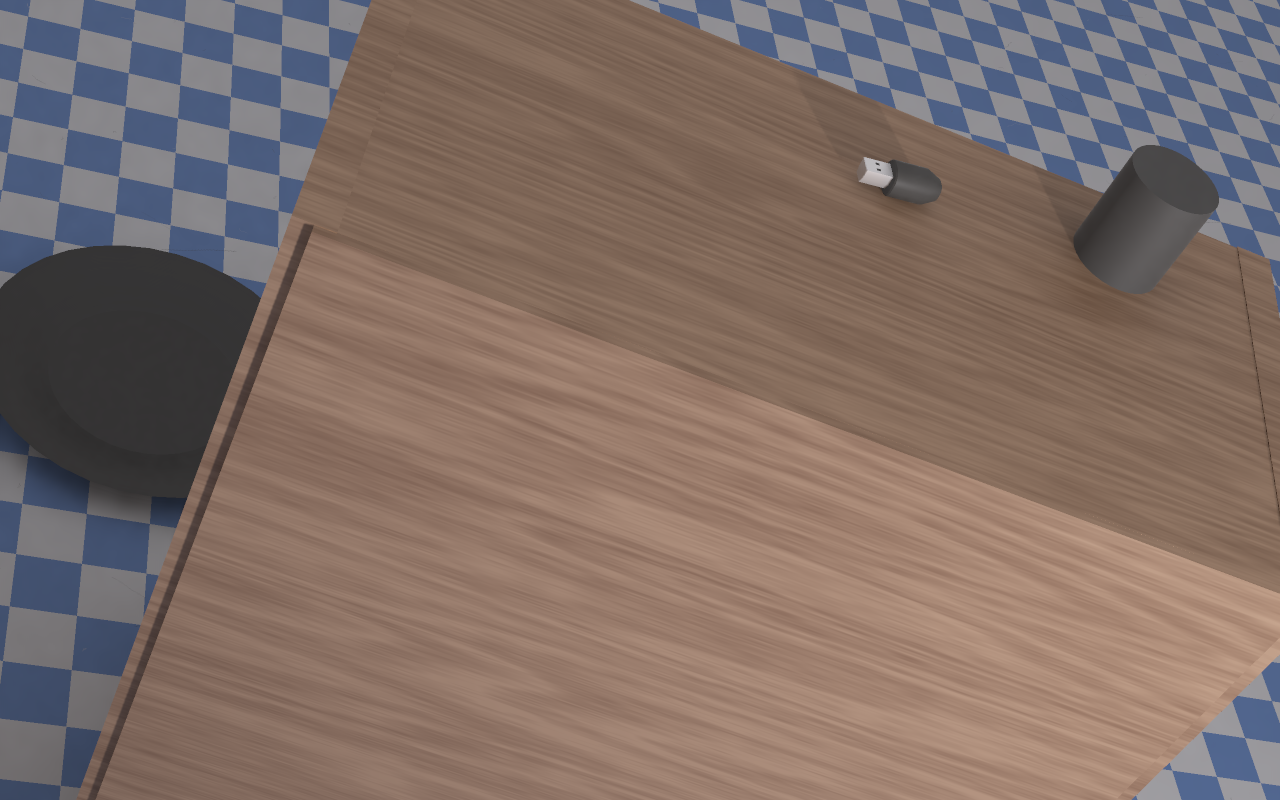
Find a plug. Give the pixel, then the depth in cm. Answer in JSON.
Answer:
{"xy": [901, 180], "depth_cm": 82.0}

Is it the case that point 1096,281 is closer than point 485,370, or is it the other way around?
point 485,370

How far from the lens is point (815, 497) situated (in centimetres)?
74.9

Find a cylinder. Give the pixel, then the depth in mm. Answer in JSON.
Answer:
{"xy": [1145, 219], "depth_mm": 825}

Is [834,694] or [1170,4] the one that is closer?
[834,694]

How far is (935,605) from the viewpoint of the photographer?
2.563 ft

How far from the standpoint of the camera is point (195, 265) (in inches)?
58.43

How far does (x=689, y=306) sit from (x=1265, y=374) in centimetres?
26.2

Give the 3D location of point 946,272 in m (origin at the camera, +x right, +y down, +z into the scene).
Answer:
(0.119, -0.050, 0.810)

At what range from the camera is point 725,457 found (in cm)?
74.0

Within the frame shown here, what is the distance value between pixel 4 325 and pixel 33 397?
60 mm

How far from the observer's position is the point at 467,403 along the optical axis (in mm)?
735

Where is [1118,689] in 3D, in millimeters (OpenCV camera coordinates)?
(185, 112, 803)

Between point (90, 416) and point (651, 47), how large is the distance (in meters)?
0.67

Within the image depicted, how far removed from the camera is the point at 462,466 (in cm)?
75.7

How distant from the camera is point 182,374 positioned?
4.695ft

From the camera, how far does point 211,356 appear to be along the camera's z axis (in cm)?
145.2

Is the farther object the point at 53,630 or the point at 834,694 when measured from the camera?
the point at 53,630

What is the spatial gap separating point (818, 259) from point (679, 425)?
0.320 ft
